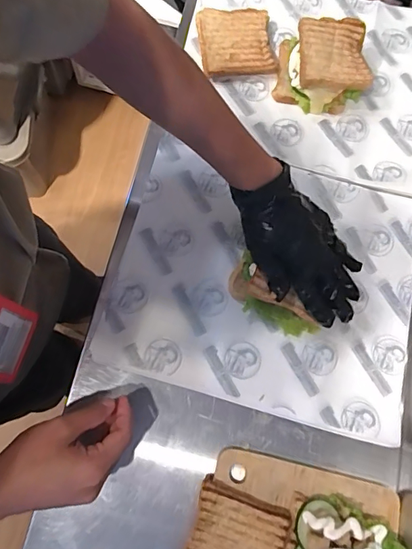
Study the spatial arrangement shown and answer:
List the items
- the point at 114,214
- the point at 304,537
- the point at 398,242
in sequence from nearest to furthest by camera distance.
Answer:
the point at 304,537 → the point at 398,242 → the point at 114,214

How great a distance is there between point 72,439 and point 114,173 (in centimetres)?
115.6

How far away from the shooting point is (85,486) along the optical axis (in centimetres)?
39.2

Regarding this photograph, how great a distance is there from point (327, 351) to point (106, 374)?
0.259 meters

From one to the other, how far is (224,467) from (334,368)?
168 mm

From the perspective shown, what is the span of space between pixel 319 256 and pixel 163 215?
200mm

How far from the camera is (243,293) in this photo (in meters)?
0.534

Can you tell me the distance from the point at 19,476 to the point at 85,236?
3.516 feet

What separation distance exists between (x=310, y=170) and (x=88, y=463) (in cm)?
43.1

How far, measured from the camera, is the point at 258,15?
612 mm

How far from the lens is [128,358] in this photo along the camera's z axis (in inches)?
20.48

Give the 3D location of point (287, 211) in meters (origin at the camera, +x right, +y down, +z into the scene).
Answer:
(0.085, -0.069, 0.475)

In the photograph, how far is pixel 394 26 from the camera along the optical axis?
2.149 ft

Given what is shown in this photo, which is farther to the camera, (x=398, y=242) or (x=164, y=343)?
(x=398, y=242)

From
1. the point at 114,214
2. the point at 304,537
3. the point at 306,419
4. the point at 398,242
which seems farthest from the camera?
the point at 114,214

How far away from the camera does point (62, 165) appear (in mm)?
1435

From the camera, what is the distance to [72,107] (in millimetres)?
1445

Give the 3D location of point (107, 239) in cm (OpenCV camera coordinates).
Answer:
(-31.4, -11.9, 139.9)

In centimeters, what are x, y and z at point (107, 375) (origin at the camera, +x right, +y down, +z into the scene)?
(-11.4, 11.2, 51.8)

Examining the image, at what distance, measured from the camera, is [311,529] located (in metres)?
0.477

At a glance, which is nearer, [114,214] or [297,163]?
[297,163]

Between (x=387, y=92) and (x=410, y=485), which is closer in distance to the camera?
(x=410, y=485)

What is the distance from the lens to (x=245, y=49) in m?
0.595
